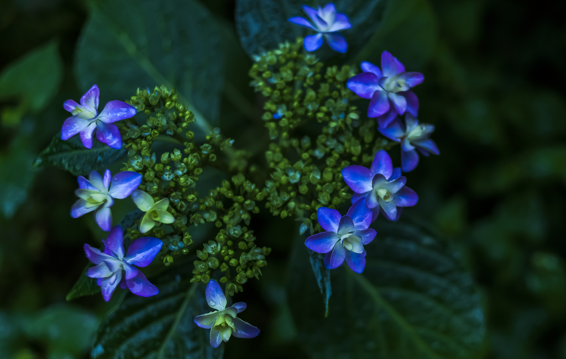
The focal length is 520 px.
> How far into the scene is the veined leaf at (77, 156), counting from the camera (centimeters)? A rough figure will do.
21 cm
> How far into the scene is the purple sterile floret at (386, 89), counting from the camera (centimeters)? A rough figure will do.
22 cm
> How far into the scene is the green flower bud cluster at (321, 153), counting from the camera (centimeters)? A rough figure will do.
23 cm
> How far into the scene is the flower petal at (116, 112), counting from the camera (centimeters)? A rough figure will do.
20 cm
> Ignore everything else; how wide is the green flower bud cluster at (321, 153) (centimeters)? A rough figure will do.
5 cm
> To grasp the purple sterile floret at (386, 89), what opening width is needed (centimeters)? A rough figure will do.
3 cm
